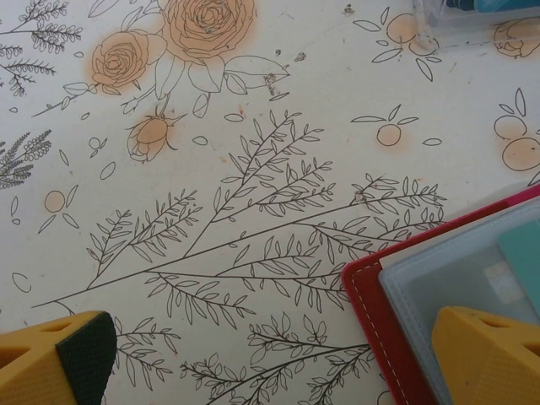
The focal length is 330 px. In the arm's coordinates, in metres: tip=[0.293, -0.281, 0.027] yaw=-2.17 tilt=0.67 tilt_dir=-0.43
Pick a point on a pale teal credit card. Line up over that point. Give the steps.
Pale teal credit card: pixel (520, 242)
Going straight down, the gripper lands at: (281, 317)
Gap right in the image ≈ 0.072 m
Gap up in the image ≈ 0.022 m
Image right, in the arm's axes = (cos(yaw), sin(yaw)) = (cos(-2.17), sin(-2.17)) = (-0.564, -0.826)
Image up, in the arm's axes = (-sin(yaw), cos(yaw)) = (0.826, -0.564)
Move = gap right × image right + gap up × image up = 0.072 × (-0.564, -0.826) + 0.022 × (0.826, -0.564) = (-0.022, -0.072) m
Goal = tip + move = (0.293, -0.281) + (-0.022, -0.072) = (0.271, -0.353) m
Length of the move = √((-0.022)² + (-0.072)²) = 0.075 m
Lined up already (within 0.02 m)? 0.075 ≥ 0.02, so no
